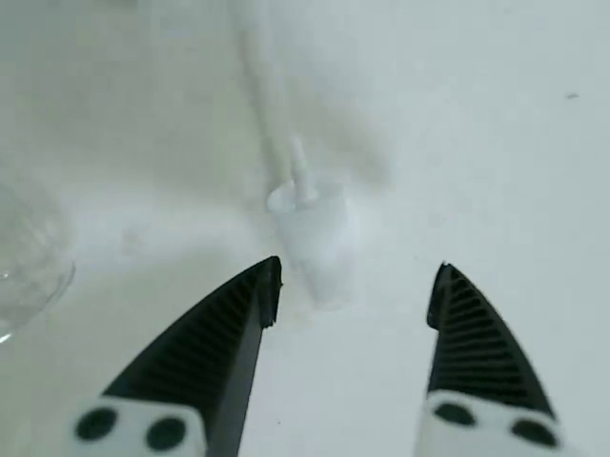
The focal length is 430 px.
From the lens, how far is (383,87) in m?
0.129

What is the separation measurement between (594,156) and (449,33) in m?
0.074

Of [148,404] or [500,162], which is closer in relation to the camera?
[148,404]

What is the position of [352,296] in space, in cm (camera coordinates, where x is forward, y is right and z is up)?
(15.9, 1.5, -2.5)

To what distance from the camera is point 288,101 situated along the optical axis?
0.416 ft

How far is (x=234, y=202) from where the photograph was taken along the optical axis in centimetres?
13.8

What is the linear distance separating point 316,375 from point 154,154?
0.105 metres

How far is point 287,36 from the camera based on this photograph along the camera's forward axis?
11.9cm

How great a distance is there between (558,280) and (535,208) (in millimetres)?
39

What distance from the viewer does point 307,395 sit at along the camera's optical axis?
17.7cm

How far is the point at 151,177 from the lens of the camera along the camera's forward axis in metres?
0.131

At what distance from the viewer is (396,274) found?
6.22 inches

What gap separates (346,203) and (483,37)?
0.211 ft

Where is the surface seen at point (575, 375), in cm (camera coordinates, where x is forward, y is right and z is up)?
(20.4, 12.4, -7.0)

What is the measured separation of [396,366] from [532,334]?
0.062m

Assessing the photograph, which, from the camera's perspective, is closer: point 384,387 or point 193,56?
point 193,56

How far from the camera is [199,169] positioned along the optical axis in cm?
13.2

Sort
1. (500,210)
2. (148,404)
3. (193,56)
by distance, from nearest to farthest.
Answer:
(148,404) → (193,56) → (500,210)

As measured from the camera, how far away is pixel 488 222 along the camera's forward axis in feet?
0.508

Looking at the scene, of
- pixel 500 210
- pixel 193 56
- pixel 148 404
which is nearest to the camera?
pixel 148 404

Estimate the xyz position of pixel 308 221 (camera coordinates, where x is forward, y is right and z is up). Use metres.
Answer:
(0.146, -0.002, 0.003)

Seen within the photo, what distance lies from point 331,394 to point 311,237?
73 mm
